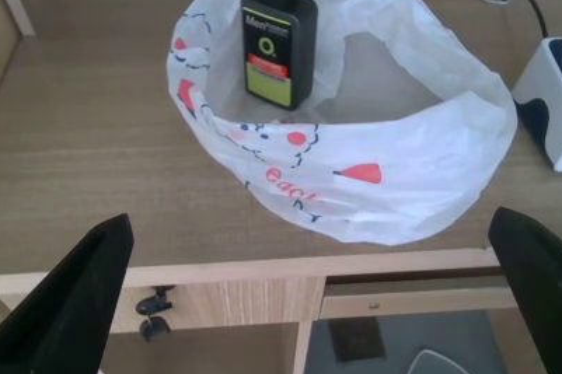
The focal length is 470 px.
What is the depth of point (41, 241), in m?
0.369
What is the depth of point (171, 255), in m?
0.363
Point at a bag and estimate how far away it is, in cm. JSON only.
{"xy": [367, 165], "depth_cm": 28.8}
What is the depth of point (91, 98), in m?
0.466
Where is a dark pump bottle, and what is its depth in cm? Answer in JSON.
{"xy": [281, 13], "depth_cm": 37.8}
